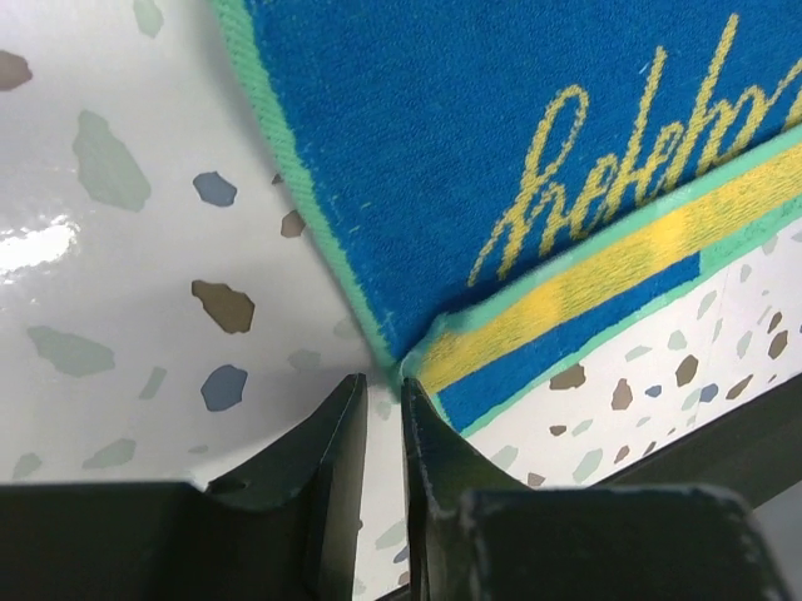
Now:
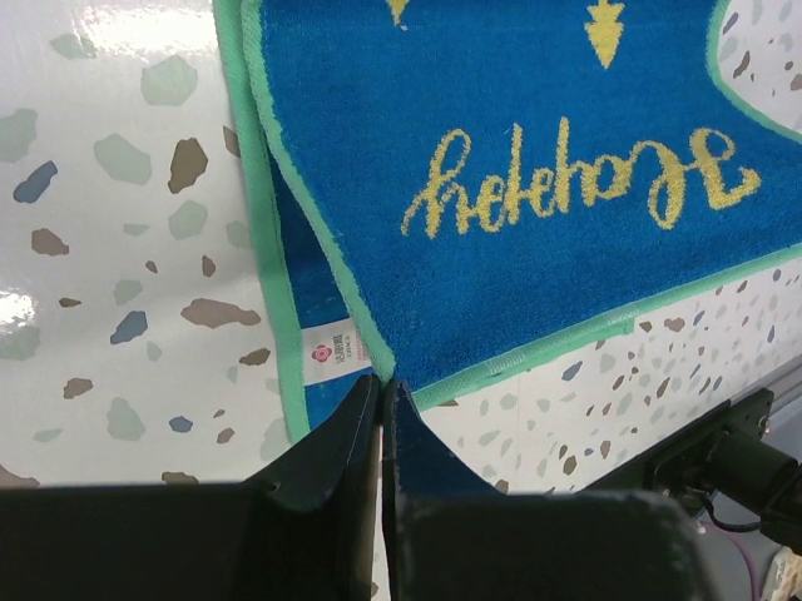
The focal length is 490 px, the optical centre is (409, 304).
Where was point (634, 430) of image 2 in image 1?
out of view
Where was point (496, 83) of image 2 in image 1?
out of view
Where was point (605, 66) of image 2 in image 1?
out of view
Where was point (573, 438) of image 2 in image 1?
[792, 304]
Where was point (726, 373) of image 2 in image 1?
out of view
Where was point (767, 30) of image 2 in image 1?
out of view
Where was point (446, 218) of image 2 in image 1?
moved
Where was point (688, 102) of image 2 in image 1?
out of view
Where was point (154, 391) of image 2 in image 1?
[159, 108]
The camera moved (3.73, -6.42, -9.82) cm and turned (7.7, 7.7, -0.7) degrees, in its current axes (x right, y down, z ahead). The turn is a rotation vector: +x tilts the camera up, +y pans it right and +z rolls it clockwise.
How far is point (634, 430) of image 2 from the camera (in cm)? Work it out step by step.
Same point in image 1: out of view, so can't triangulate
Depth by eye ≈ 41.2 cm
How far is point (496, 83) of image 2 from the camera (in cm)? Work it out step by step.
Same point in image 1: out of view, so can't triangulate
Depth by eye ≈ 21.8 cm
